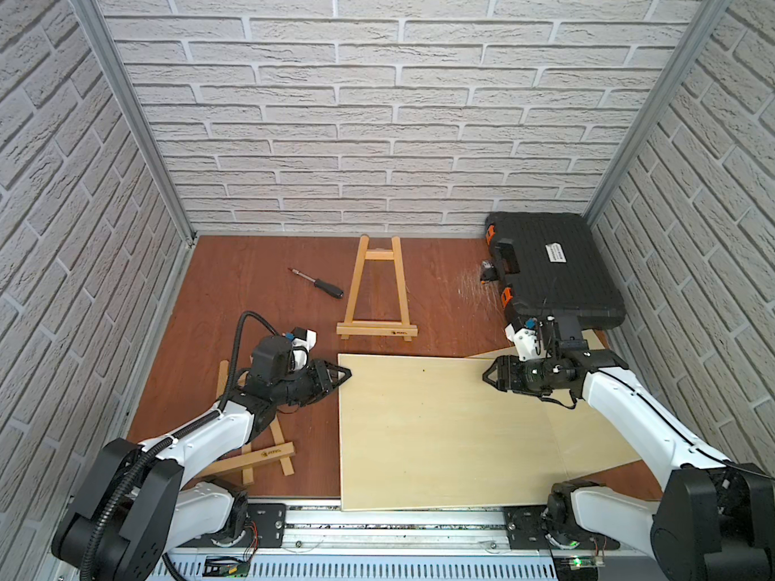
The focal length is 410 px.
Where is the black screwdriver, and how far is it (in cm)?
(332, 290), 109.0 cm
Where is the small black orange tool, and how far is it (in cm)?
(488, 273), 113.1 cm
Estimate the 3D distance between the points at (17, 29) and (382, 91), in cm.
65.2
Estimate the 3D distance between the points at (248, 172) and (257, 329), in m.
0.496
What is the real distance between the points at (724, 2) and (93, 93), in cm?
122.9
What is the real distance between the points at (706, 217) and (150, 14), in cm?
116.8
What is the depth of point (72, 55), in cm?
77.4
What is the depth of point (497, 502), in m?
0.770
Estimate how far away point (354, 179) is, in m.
1.119
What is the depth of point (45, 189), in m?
0.698
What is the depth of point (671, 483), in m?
0.430
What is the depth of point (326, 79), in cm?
91.4
